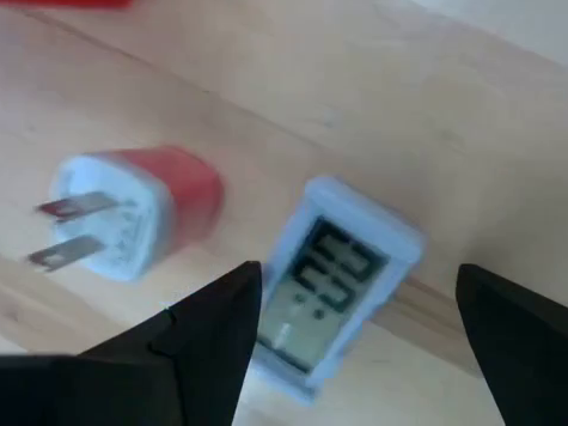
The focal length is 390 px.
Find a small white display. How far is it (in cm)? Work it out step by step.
Pixel: (330, 288)
Endpoints: (272, 378), (374, 202)
Size in the image = √((374 − 272)² + (378 − 202)²) = 203 px
Actual size ≈ 6.0 cm
Depth = focal length × actual size ÷ size in the image = 390 × 6.0 ÷ 203 = 11.5 cm
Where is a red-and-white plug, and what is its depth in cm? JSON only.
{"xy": [133, 225], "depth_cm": 9.5}
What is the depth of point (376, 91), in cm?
10.7
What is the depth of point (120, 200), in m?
0.095
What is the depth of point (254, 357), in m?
0.116
